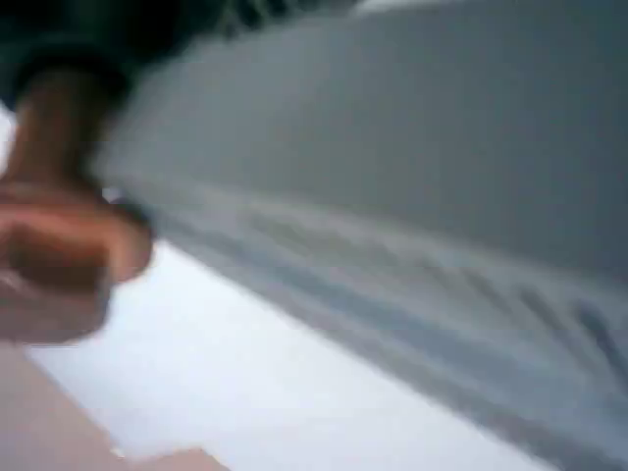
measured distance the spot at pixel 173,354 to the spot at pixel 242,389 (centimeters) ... 4.2
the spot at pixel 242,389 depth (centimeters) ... 22.4
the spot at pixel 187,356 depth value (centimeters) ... 23.4
